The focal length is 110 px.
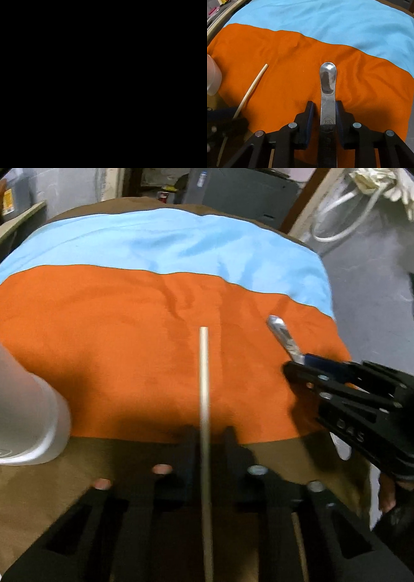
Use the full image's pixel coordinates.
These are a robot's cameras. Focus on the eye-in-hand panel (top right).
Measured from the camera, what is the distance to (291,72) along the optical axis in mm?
138

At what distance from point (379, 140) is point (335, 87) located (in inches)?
3.06

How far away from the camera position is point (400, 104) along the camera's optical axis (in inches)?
4.05

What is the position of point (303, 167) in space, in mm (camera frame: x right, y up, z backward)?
(-10, -90, -94)

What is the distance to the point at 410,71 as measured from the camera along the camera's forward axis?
120 millimetres

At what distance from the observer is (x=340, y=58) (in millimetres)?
137

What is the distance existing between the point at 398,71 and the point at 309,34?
5.72 inches

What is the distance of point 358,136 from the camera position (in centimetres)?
6.9

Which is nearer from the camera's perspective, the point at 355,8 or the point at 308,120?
the point at 308,120

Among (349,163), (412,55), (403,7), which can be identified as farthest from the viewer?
(403,7)

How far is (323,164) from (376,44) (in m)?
0.165

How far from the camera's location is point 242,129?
0.116 meters

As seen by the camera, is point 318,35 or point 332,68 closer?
point 332,68

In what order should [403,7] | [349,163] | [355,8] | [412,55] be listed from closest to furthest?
[349,163]
[412,55]
[355,8]
[403,7]

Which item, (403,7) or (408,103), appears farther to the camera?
(403,7)

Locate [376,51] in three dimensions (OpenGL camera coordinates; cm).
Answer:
(9.4, 4.5, -13.1)

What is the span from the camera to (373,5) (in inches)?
5.77

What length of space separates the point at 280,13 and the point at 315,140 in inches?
8.90

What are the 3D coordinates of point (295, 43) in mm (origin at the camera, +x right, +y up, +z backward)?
(-22, 59, -154)

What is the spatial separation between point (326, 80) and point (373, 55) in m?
0.077

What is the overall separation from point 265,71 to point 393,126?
7.08 inches

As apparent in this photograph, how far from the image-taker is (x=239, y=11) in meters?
0.238

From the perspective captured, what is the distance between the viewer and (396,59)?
0.124m
